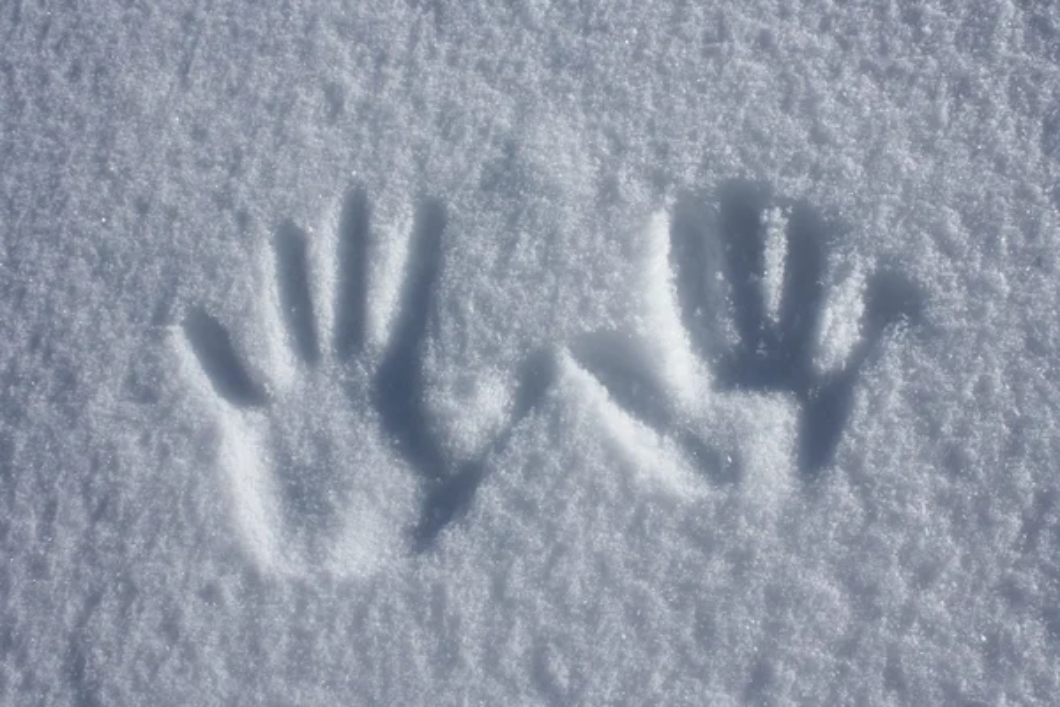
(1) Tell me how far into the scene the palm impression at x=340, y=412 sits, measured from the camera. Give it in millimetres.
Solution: approximately 751 mm
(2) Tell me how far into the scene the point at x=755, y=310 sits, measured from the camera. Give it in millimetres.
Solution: approximately 723 mm
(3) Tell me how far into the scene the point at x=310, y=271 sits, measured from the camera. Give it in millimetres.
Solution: approximately 761 mm
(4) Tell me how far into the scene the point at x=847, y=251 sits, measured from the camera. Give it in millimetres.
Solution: approximately 717 mm
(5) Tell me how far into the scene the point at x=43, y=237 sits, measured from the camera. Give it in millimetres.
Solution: approximately 786 mm
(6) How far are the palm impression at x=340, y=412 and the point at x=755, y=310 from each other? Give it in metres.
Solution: approximately 0.201 m
